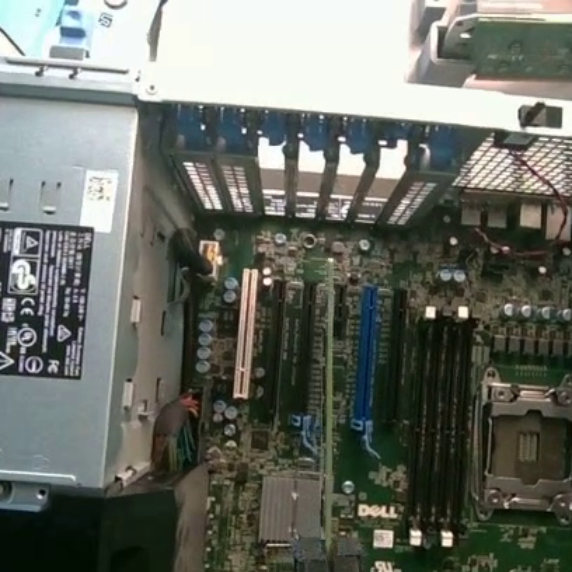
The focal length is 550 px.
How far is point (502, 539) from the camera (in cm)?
37.3
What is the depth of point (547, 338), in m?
0.38
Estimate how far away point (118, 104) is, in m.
0.23
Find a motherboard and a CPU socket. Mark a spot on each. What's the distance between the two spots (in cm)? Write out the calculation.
Motherboard: at (429, 393), depth: about 37.5 cm
CPU socket: at (532, 447), depth: about 37.5 cm
Gap across the image: about 8.0 cm
Depth gap = 37.5 - 37.5 = 0.0 cm
Total distance = sqrt(gap across the image^2 + depth gap^2) = sqrt(8.0^2 + 0.0^2) = 8.0 cm
